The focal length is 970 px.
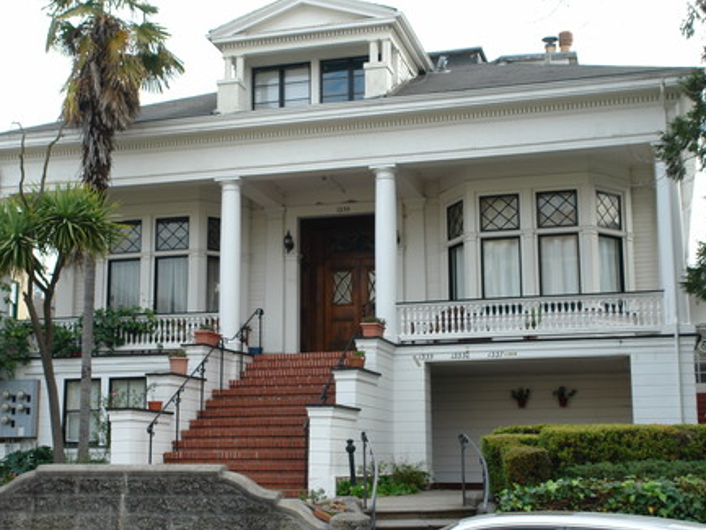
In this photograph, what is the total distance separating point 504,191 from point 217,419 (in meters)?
7.43

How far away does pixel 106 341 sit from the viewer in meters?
19.8

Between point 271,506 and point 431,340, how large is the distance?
784 cm

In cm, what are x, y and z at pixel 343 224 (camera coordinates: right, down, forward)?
(-22, -91, 2186)

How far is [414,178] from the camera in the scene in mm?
20369

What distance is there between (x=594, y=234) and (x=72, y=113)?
10139 mm

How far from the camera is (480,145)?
18.4m

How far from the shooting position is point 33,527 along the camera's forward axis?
11.5m

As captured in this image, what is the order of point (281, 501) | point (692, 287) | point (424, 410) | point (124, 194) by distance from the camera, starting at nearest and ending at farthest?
1. point (281, 501)
2. point (692, 287)
3. point (424, 410)
4. point (124, 194)

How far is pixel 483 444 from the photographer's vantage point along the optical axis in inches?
509

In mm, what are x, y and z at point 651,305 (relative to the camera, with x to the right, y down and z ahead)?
(5353, 732, 17597)

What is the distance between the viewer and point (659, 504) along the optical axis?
9.83m

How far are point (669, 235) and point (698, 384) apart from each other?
711 centimetres

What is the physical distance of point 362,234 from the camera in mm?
21701

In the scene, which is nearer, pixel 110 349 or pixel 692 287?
pixel 692 287

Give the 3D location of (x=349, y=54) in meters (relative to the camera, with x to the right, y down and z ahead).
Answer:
(-0.07, -4.51, 20.90)

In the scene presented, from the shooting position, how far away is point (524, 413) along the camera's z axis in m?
19.4

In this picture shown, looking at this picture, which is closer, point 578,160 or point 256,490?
point 256,490

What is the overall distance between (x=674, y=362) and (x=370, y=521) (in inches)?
316

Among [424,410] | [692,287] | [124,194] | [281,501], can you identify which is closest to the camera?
[281,501]

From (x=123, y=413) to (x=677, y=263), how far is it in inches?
393

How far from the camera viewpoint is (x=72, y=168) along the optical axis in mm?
20546

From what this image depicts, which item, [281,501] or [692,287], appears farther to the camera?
[692,287]
